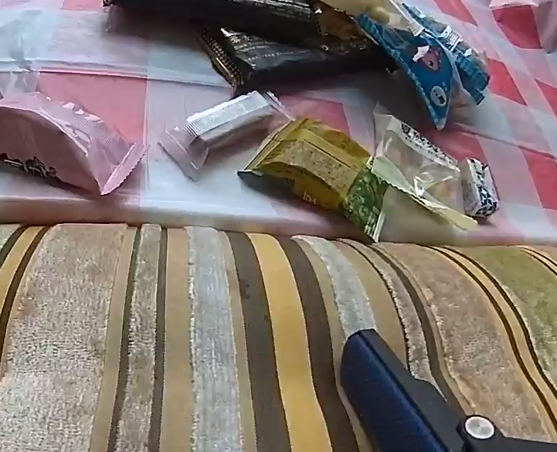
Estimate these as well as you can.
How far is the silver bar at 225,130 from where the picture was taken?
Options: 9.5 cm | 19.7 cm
19.7 cm
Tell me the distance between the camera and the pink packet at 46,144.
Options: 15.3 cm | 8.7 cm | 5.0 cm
15.3 cm
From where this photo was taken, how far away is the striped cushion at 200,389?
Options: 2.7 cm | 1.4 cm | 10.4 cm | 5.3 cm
10.4 cm
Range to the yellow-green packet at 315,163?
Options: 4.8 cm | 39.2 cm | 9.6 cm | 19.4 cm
19.4 cm
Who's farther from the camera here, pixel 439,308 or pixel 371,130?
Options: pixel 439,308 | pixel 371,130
pixel 371,130
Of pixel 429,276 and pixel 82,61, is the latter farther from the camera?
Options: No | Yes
Yes
